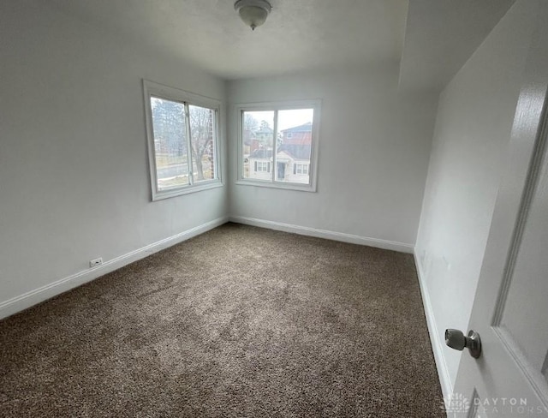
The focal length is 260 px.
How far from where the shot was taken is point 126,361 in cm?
170

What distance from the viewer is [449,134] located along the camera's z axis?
2.25 metres

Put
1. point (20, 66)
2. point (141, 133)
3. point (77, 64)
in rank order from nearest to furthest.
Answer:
point (20, 66) → point (77, 64) → point (141, 133)

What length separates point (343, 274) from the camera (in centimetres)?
295

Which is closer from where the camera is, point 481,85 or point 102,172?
point 481,85

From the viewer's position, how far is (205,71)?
373 centimetres

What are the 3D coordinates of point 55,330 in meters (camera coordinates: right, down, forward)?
(-1.66, 0.92, 1.96)

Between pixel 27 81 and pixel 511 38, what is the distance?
3.17 meters

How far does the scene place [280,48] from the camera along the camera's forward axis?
2.78 m

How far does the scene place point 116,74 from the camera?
2.64m

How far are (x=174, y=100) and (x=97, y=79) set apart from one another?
990 mm

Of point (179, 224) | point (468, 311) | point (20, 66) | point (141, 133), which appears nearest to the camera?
point (468, 311)

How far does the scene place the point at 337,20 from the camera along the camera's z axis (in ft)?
7.04

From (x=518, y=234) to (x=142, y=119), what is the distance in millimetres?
3343

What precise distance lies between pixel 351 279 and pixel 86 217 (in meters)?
2.82

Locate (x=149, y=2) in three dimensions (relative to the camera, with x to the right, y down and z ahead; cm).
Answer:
(-95, -157, 195)

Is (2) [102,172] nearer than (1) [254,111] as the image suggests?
Yes

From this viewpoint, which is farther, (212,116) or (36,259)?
(212,116)

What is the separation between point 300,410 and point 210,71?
13.2ft

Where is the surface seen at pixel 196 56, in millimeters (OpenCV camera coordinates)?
(-945, -1854, 3141)

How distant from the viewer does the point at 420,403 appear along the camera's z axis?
1.46 m

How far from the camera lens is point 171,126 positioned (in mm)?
3420

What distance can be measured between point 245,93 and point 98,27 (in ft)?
6.97
